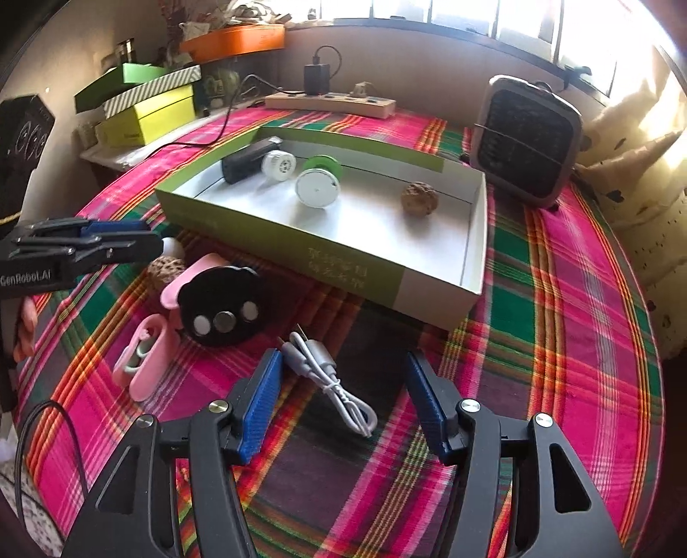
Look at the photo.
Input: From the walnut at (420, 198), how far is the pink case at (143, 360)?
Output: I'd say 20.9 centimeters.
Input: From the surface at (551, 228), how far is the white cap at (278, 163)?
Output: I'd say 28.2 centimeters.
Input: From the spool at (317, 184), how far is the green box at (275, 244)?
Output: I'd say 6.6 centimeters.
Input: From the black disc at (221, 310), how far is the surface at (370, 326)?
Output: I'd say 7.8 centimeters.
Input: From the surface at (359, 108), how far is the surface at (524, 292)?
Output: I'd say 39.8 centimeters.
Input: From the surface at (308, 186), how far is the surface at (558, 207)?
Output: I'd say 29.7 centimeters.
